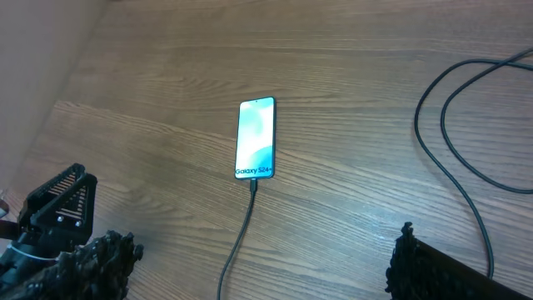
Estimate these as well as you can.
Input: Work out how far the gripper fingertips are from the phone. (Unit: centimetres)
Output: I estimate 42.0 cm.
